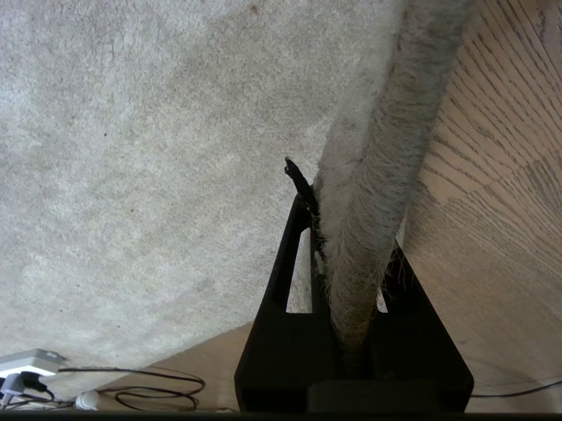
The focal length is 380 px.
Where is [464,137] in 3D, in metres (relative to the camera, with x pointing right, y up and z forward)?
(0.144, 0.058, 0.297)

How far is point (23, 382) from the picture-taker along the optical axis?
2.411 feet

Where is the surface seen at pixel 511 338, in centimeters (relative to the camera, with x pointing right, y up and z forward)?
(36.9, -20.6, 59.3)

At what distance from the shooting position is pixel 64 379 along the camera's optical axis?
0.878 meters

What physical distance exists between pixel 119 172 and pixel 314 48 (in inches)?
8.02

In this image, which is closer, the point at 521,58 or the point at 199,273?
the point at 521,58

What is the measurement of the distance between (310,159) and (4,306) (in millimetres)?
544

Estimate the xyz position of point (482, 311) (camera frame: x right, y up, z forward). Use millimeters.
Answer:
(282, -142, 524)

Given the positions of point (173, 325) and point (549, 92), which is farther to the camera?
point (173, 325)

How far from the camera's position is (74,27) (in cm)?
24.4

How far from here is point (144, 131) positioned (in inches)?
11.99

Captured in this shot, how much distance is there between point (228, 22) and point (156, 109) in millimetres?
90

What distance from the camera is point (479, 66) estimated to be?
252 millimetres

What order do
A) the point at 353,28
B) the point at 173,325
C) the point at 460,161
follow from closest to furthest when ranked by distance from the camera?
the point at 353,28 < the point at 460,161 < the point at 173,325

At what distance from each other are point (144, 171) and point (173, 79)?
10.1 cm

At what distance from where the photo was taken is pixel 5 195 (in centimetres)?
37.8

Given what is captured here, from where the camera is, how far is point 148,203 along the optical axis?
14.69 inches

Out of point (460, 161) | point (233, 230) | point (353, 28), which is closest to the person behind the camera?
point (353, 28)

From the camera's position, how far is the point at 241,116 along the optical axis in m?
0.287

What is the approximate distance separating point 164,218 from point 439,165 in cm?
26.6

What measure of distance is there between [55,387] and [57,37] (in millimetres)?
963

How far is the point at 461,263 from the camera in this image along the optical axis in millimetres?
435

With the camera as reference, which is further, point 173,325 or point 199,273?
point 173,325
